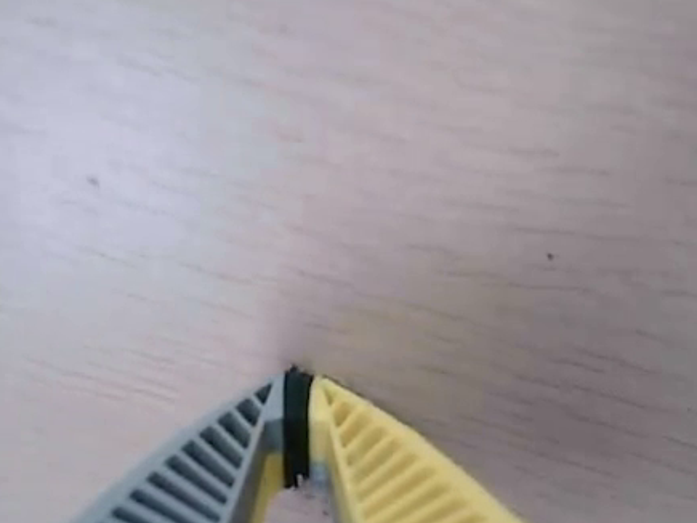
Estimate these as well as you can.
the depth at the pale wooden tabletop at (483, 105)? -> about 11.4 cm
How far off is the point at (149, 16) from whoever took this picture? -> about 11.5 cm
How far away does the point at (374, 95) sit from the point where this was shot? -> about 11.6 cm
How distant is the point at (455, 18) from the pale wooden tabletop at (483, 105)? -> about 1.3 cm
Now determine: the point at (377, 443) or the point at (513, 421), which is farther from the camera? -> the point at (513, 421)
